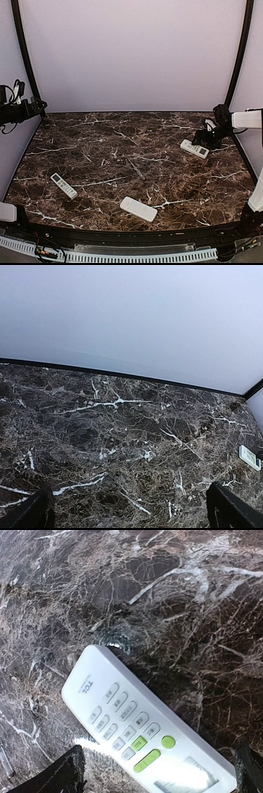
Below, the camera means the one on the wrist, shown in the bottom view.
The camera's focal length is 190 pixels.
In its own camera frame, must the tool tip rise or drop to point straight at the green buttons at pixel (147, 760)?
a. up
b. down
b
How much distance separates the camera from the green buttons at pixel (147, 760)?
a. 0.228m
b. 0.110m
b
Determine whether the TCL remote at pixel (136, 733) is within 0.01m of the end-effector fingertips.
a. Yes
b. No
b
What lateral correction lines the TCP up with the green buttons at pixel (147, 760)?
0.008m to the left.
